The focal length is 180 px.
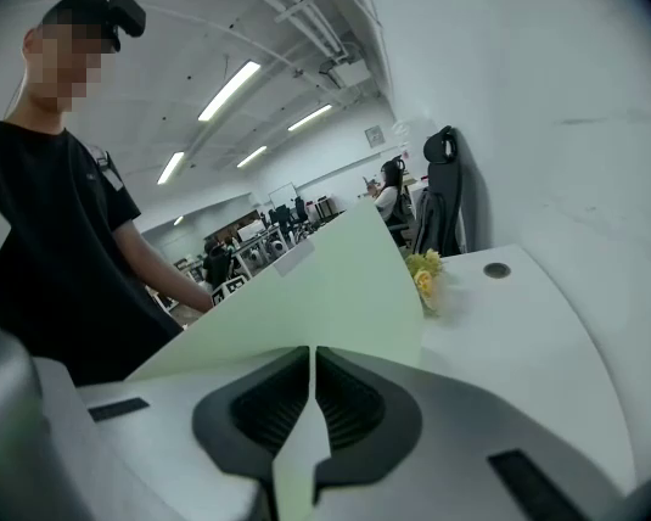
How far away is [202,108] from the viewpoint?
93.89 inches

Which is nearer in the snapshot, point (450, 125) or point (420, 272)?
point (420, 272)

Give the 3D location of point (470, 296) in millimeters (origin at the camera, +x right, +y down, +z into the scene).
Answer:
(310, 77, 333)

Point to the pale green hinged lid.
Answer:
(316,286)

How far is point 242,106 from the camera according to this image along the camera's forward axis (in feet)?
8.752

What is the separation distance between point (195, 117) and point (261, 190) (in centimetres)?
358.3

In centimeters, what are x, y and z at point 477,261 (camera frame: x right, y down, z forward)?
(40.5, 0.2, 41.2)

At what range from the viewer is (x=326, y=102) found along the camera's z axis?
3736mm

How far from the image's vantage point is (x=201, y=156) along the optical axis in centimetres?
397.2

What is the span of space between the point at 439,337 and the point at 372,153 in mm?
5623

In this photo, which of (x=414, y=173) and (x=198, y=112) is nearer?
(x=414, y=173)

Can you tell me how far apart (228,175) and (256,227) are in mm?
3448

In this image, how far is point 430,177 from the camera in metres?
0.996

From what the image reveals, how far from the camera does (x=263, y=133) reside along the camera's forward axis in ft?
14.148

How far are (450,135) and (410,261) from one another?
0.739 meters

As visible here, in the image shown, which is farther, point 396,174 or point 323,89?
point 323,89

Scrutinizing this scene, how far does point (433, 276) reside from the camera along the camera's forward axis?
0.360 m

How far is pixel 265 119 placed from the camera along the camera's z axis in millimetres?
3980
